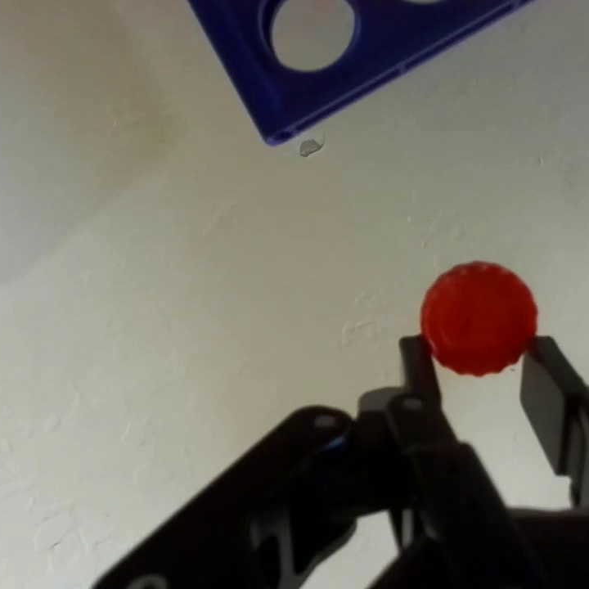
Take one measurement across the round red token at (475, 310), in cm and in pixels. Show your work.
Physical size ≈ 3.0 cm
Endpoints: (454, 268), (504, 367)
Apparent size = √((504 − 454)² + (367 − 268)²) = 111 px
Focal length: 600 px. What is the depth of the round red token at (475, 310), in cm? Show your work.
Depth = focal length × physical size / apparent size = 600 × 3.0 / 111 = 16.2 cm
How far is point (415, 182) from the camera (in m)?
0.347
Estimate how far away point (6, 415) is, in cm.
37.6
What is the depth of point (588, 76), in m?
0.336
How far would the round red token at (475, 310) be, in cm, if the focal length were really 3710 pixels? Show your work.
Depth = focal length × physical size / apparent size = 3710 × 3.0 / 111 = 100.3 cm
